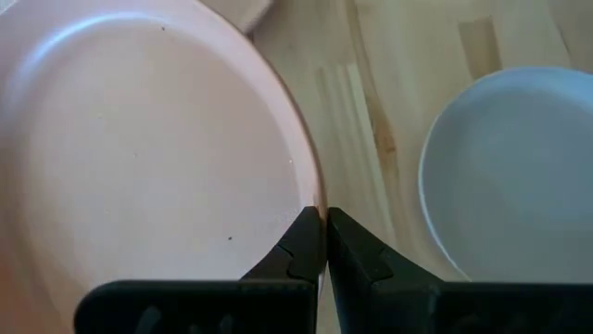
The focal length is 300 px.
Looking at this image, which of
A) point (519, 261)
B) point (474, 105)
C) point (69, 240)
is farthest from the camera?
point (474, 105)

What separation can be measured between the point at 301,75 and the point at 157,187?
184 millimetres

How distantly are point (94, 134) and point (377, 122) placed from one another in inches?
8.09

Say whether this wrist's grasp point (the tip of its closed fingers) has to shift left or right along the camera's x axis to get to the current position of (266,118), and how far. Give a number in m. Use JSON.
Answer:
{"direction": "left", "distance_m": 0.022}

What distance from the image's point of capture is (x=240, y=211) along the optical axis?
0.12m

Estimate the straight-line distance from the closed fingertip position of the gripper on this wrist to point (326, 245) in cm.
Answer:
1.7

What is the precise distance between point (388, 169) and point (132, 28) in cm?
20.2

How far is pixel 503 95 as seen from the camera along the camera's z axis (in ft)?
0.83

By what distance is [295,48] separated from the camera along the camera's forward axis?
0.28 meters

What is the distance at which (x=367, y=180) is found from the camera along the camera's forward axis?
251 mm

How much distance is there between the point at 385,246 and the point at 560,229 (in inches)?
9.60

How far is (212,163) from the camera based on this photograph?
4.69 inches

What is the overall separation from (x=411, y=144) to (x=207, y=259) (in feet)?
0.64

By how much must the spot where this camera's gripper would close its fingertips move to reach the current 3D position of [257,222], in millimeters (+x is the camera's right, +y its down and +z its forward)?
(-26, 1, 6)

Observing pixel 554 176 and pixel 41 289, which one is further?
pixel 554 176

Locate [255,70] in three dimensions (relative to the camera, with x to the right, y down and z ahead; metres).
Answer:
(-0.015, -0.035, 0.106)

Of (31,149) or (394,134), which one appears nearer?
(31,149)

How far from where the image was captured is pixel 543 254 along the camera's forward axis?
23.1 cm

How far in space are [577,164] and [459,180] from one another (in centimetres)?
9.5

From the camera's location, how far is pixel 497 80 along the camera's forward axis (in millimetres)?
244

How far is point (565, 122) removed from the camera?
0.25 metres

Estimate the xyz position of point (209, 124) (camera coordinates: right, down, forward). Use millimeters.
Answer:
(-35, -18, 118)

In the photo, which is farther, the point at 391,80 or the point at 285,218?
the point at 391,80

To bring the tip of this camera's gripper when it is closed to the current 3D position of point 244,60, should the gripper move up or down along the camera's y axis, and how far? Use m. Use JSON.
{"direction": "up", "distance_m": 0.058}

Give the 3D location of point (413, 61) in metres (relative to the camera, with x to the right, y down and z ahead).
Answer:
(0.103, -0.096, 0.267)

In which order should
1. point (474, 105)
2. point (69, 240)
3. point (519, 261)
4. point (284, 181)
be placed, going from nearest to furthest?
1. point (284, 181)
2. point (69, 240)
3. point (519, 261)
4. point (474, 105)

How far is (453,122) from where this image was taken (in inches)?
9.96
